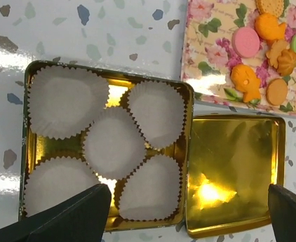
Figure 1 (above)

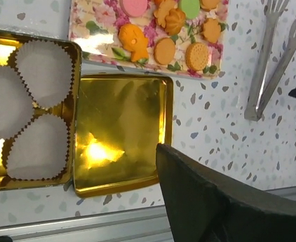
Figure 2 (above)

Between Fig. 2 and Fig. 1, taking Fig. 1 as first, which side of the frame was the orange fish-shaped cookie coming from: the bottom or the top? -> the bottom
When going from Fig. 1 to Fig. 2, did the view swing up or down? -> down
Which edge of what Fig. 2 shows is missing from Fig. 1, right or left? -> right
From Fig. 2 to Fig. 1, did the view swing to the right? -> no
